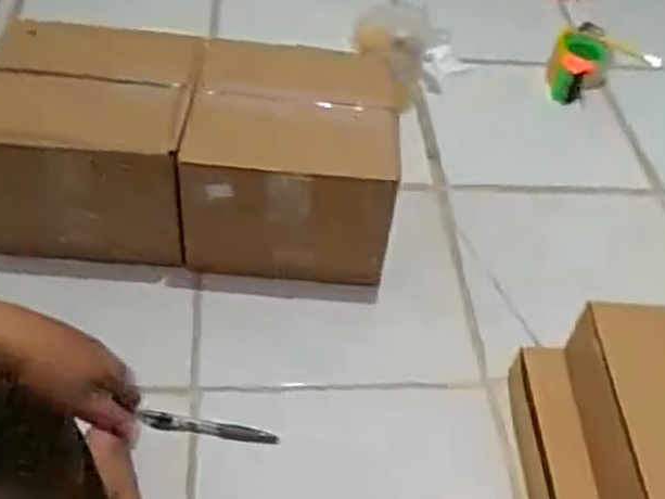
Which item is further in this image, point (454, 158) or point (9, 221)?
point (454, 158)

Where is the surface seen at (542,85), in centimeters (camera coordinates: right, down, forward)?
(33.1, -25.8, 124.0)

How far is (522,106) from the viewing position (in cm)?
125.7

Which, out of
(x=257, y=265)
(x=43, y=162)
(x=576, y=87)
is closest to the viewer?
(x=43, y=162)

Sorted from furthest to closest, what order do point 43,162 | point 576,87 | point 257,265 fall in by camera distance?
point 576,87 → point 257,265 → point 43,162

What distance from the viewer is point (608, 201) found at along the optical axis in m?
1.059

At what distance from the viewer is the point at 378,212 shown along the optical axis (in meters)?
0.845

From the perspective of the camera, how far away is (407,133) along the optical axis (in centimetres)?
107.3

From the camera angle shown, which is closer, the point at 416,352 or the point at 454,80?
the point at 416,352

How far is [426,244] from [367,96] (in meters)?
0.193

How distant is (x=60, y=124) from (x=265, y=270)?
0.896 feet

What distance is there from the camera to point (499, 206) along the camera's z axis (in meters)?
1.081

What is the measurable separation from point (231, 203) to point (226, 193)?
0.050ft

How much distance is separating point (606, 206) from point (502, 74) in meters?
0.328

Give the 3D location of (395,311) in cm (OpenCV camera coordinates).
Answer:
(7.2, 7.1, 90.6)

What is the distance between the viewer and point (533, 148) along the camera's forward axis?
1264 mm

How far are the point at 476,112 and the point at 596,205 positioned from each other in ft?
0.992

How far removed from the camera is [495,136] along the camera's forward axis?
1279 mm

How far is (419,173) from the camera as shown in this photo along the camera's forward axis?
41.73 inches

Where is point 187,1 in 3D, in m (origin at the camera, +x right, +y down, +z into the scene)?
(-0.285, -0.486, 1.553)

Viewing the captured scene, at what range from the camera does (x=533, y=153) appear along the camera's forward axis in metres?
1.266

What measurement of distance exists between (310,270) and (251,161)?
17.0 centimetres

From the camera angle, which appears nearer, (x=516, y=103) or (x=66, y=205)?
(x=66, y=205)
